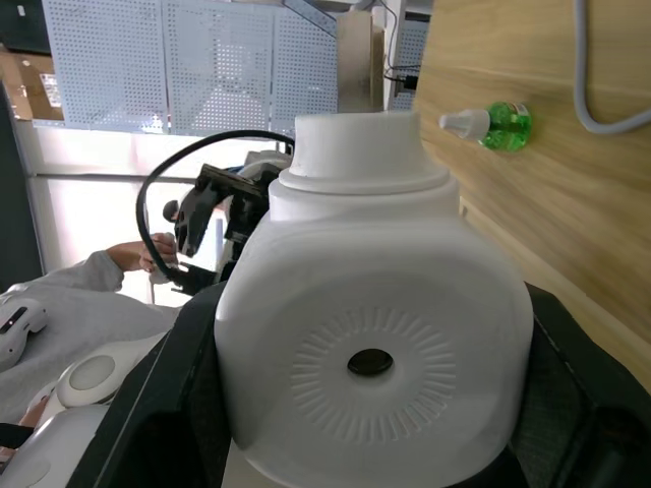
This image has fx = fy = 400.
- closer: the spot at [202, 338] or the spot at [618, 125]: the spot at [202, 338]
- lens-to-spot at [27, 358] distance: 28.2 inches
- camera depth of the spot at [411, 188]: 2.6 inches
